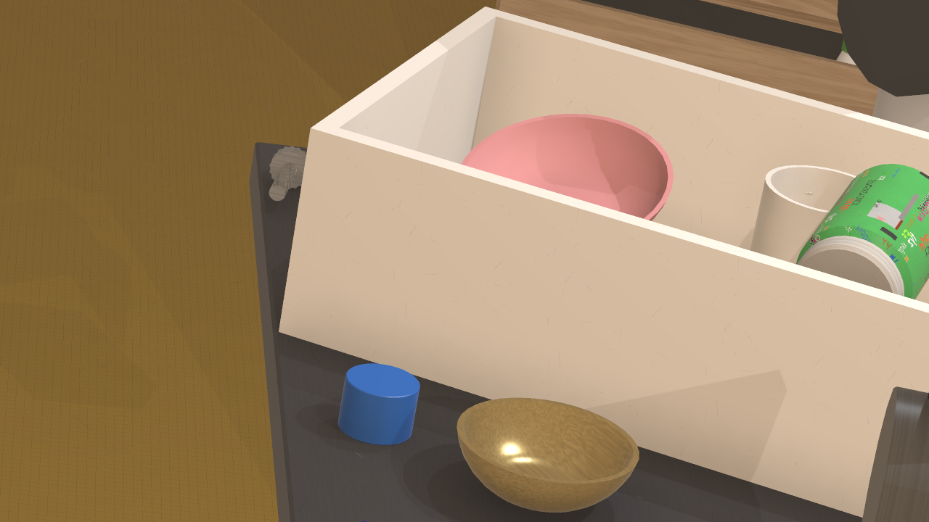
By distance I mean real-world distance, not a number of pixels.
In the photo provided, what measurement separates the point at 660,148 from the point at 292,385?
0.25 m

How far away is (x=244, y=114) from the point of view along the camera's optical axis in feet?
13.69

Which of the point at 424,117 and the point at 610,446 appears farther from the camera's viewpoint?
the point at 424,117

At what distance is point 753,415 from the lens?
5.821ft

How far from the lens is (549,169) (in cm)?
190.5

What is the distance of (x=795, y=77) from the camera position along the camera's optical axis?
373.4 cm

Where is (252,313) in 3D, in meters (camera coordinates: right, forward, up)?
(-0.224, 3.643, -0.056)

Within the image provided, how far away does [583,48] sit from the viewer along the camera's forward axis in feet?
6.62

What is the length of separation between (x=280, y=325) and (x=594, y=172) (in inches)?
7.70

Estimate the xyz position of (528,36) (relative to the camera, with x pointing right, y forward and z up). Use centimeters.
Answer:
(3.8, 202.7, 13.3)

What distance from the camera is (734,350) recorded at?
176.7 cm

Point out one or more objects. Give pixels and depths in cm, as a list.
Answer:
- jar [877,232]: 177.4 cm
- bowl [545,453]: 176.0 cm

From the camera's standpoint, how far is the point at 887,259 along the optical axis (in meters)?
1.76

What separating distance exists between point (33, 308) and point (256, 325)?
236 millimetres

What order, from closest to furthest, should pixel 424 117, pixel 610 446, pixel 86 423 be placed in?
1. pixel 610 446
2. pixel 424 117
3. pixel 86 423

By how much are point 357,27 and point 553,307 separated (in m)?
2.76

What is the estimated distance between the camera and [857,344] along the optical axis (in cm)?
174.1

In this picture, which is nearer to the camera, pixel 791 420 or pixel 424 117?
pixel 791 420
